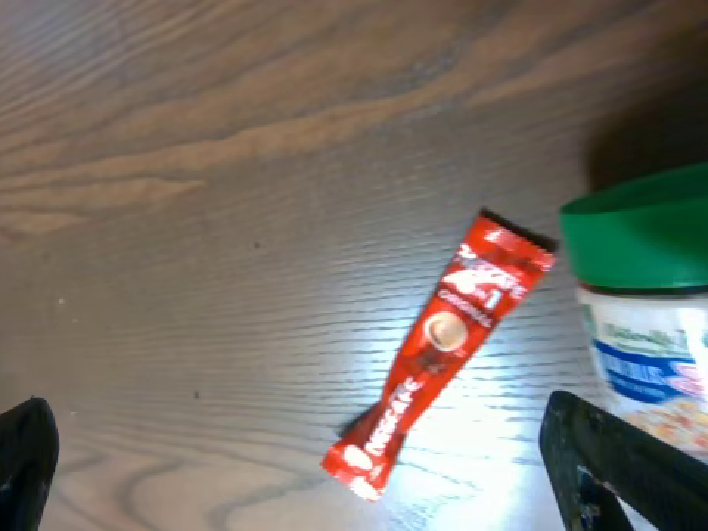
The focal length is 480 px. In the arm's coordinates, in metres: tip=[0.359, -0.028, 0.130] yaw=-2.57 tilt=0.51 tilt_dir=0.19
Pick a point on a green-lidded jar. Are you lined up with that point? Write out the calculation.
Green-lidded jar: pixel (664, 233)
Going straight down, the gripper lands at: (435, 274)
Gap right in the image ≈ 0.068 m
Gap up in the image ≈ 0.036 m
Image right, in the arm's axes = (cos(yaw), sin(yaw)) = (cos(-2.57), sin(-2.57)) = (-0.841, -0.541)
Image up, in the arm's axes = (-sin(yaw), cos(yaw)) = (0.541, -0.841)
Move = gap right × image right + gap up × image up = 0.068 × (-0.841, -0.541) + 0.036 × (0.541, -0.841) = (-0.038, -0.067) m
Target = tip + move = (0.359, -0.028) + (-0.038, -0.067) = (0.321, -0.095) m
Length of the move = √((-0.038)² + (-0.067)²) = 0.077 m
Lined up (within 0.02 m)? 0.077 ≥ 0.02, so no
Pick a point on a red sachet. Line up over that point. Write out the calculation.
Red sachet: pixel (499, 264)
Going straight down, the gripper lands at: (435, 274)
Gap right in the image ≈ 0.026 m
Gap up in the image ≈ 0.009 m
Image right, in the arm's axes = (cos(yaw), sin(yaw)) = (cos(-2.57), sin(-2.57)) = (-0.841, -0.541)
Image up, in the arm's axes = (-sin(yaw), cos(yaw)) = (0.541, -0.841)
Move = gap right × image right + gap up × image up = 0.026 × (-0.841, -0.541) + 0.009 × (0.541, -0.841) = (-0.017, -0.022) m
Target = tip + move = (0.359, -0.028) + (-0.017, -0.022) = (0.342, -0.050) m
Length of the move = √((-0.017)² + (-0.022)²) = 0.028 m
Lined up already (within 0.02 m)? 0.028 ≥ 0.02, so no
